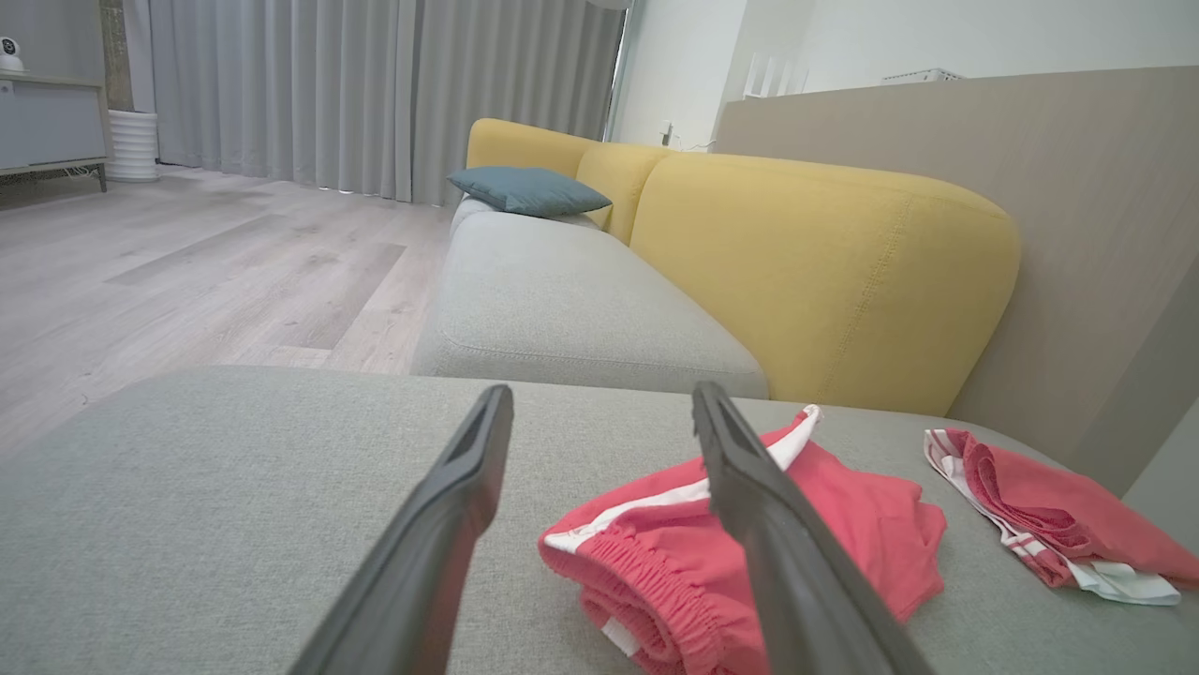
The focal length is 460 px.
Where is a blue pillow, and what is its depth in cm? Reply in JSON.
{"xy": [530, 191], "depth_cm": 166.2}
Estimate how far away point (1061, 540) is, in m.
0.34
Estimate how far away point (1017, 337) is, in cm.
73.5
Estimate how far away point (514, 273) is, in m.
0.87
